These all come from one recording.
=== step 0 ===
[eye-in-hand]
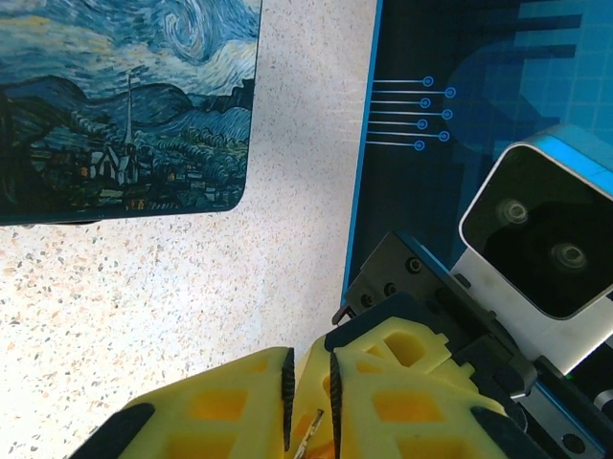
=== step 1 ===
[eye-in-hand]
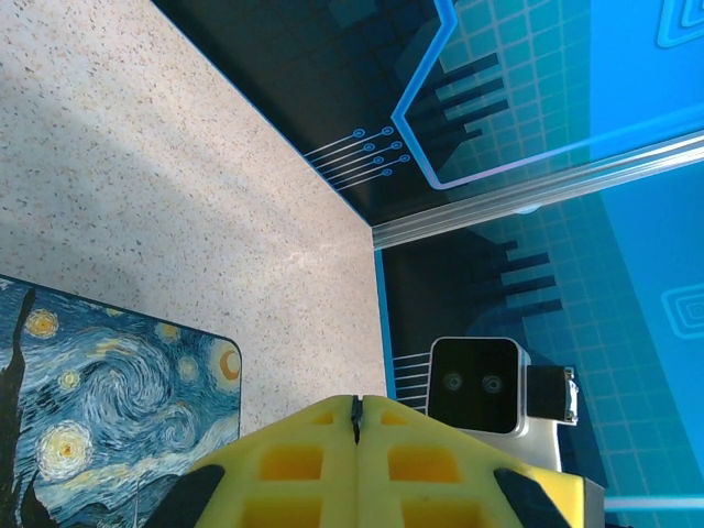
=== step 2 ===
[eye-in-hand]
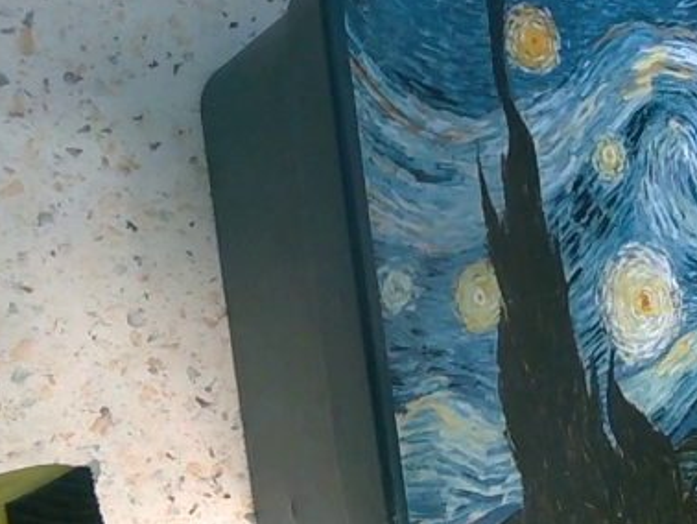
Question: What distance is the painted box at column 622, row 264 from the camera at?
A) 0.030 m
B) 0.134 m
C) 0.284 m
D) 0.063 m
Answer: B

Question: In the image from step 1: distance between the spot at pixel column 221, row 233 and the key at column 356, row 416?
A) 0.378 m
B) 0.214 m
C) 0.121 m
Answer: A

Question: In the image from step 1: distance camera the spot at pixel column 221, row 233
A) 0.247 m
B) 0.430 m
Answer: B

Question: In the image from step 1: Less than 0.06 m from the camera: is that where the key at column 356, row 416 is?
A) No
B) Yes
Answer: A

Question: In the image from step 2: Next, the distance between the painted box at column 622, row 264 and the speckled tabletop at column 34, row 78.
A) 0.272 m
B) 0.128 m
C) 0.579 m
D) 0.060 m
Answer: B

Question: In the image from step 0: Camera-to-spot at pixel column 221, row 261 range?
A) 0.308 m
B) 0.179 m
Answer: A

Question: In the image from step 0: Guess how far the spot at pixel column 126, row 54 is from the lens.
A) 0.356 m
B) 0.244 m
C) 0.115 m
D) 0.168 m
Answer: C

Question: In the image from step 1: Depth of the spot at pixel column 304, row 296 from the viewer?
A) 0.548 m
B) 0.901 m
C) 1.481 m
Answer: A

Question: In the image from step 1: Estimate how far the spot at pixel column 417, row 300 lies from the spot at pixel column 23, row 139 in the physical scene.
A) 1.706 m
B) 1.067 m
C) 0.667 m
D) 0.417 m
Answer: C

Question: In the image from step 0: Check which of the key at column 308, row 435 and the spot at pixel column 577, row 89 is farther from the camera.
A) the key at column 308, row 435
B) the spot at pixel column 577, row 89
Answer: B

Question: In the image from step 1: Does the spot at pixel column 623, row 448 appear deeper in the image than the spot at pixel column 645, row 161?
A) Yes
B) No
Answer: B

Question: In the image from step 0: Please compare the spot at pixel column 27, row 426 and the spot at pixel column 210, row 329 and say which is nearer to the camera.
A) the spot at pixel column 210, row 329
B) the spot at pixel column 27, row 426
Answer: B

